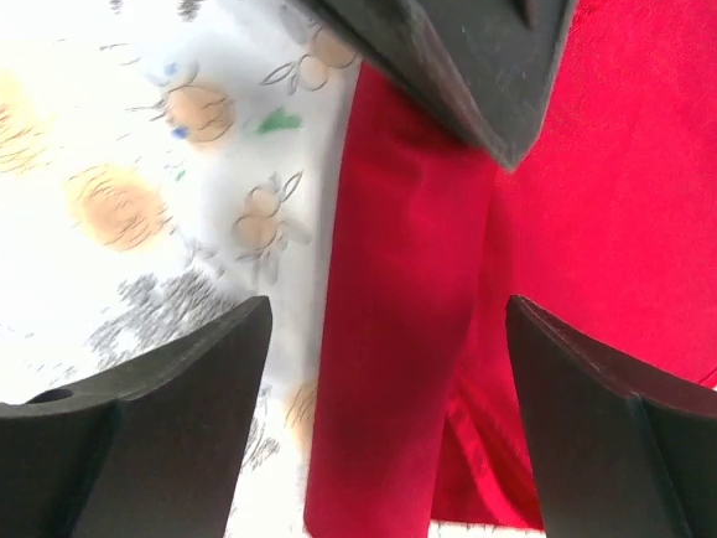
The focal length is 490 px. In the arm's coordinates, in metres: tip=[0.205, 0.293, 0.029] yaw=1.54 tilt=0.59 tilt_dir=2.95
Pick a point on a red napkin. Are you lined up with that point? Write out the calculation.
Red napkin: at (640, 222)
Spot straight below the gripper: (386, 303)
Error right in the picture ≈ 0.090 m
Error up in the picture ≈ 0.021 m
Picture right, in the arm's axes = (cos(yaw), sin(yaw)) = (cos(1.54), sin(1.54)) = (0.031, 1.000)
Picture up, in the arm's axes = (-sin(yaw), cos(yaw)) = (-1.000, 0.031)
Move = error right * picture right + error up * picture up = 0.090 * (0.031, 1.000) + 0.021 * (-1.000, 0.031) = (-0.018, 0.091) m
Target = tip + move = (0.205, 0.293) + (-0.018, 0.091) = (0.187, 0.384) m
Distance to move = sqrt((-0.018)^2 + 0.091^2) = 0.093 m
Lined up (within 0.02 m)? 0.093 >= 0.02, so no
